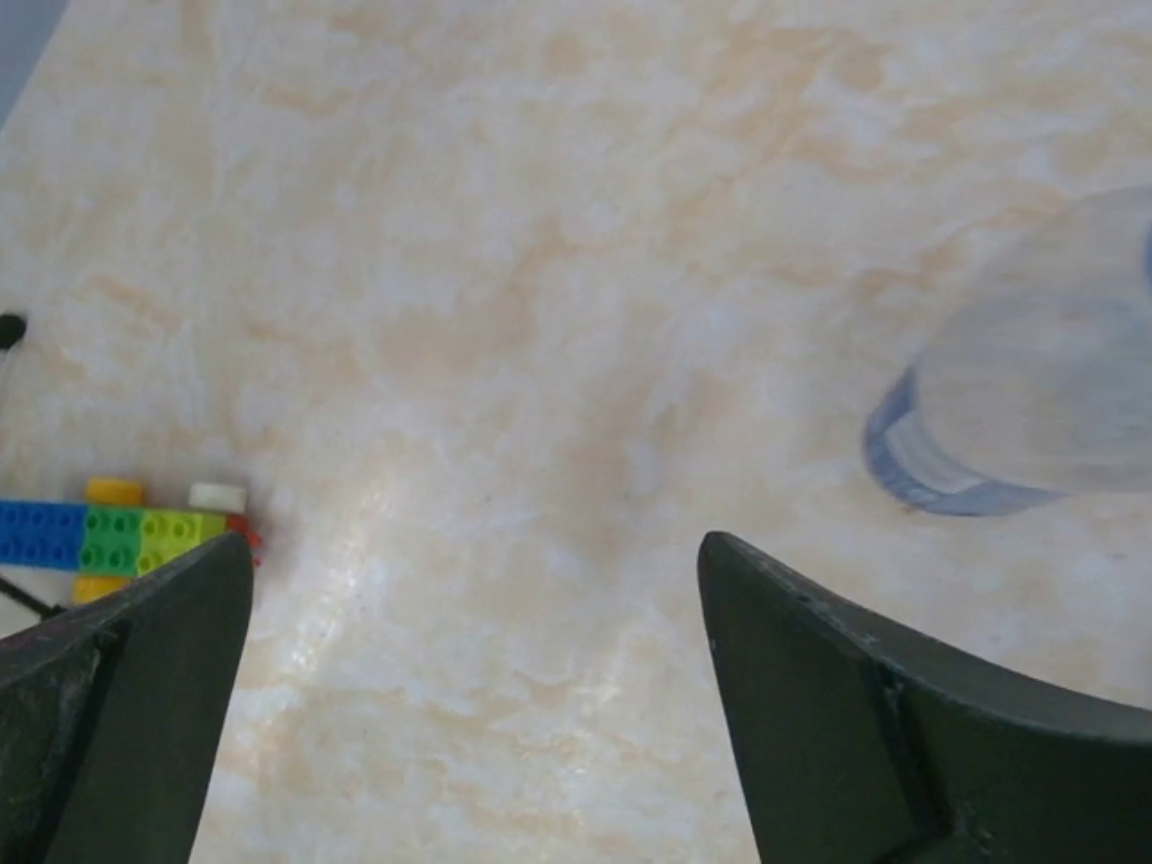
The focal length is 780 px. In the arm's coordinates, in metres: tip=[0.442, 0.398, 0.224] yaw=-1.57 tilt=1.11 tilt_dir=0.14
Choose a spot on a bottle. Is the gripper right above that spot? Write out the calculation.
Bottle: at (1075, 391)
Where the gripper would land: (610, 581)
Error right in the picture ≈ 0.108 m
Error up in the picture ≈ 0.026 m
Picture right, in the arm's axes = (cos(yaw), sin(yaw)) = (cos(-1.57), sin(-1.57)) = (0.001, -1.000)
Picture up, in the arm's axes = (-sin(yaw), cos(yaw)) = (1.000, 0.001)
Move = error right × picture right + error up × picture up = 0.108 × (0.001, -1.000) + 0.026 × (1.000, 0.001) = (0.026, -0.108) m
New position = tip + move = (0.442, 0.398) + (0.026, -0.108) = (0.468, 0.290) m
Length of the move = √(0.026² + (-0.108)²) = 0.111 m
Lined up (within 0.02 m)? 0.111 ≥ 0.02, so no
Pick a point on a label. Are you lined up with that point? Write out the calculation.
Label: at (917, 472)
Where the gripper would land: (610, 581)
Error right in the picture ≈ 0.101 m
Error up in the picture ≈ 0.026 m
Picture right, in the arm's axes = (cos(yaw), sin(yaw)) = (cos(-1.57), sin(-1.57)) = (0.001, -1.000)
Picture up, in the arm's axes = (-sin(yaw), cos(yaw)) = (1.000, 0.001)
Move = error right × picture right + error up × picture up = 0.101 × (0.001, -1.000) + 0.026 × (1.000, 0.001) = (0.026, -0.101) m
New position = tip + move = (0.442, 0.398) + (0.026, -0.101) = (0.468, 0.297) m
Length of the move = √(0.026² + (-0.101)²) = 0.104 m
Lined up (within 0.02 m)? 0.104 ≥ 0.02, so no
